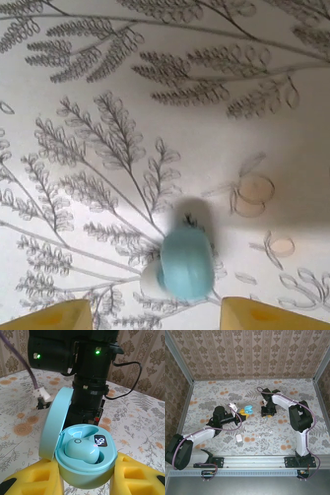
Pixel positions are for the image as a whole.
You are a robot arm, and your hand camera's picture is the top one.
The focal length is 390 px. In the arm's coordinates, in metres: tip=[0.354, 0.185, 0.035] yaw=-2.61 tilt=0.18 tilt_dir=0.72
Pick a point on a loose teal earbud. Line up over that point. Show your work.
Loose teal earbud: at (185, 263)
Where the gripper would land: (164, 277)
Gap right in the image: about 0.006 m
Gap up in the image: about 0.005 m
Image right, in the arm's axes = (cos(yaw), sin(yaw)) = (cos(-2.61), sin(-2.61)) = (-0.862, -0.507)
Image up, in the arm's axes = (-sin(yaw), cos(yaw)) = (0.507, -0.862)
Move = gap right * image right + gap up * image up = 0.006 * (-0.862, -0.507) + 0.005 * (0.507, -0.862) = (-0.003, -0.007) m
New position = tip + move = (0.354, 0.185) + (-0.003, -0.007) = (0.351, 0.178) m
Distance to move = sqrt((-0.003)^2 + (-0.007)^2) = 0.008 m
Lined up before the move (within 0.02 m)? 0.008 < 0.02, so yes
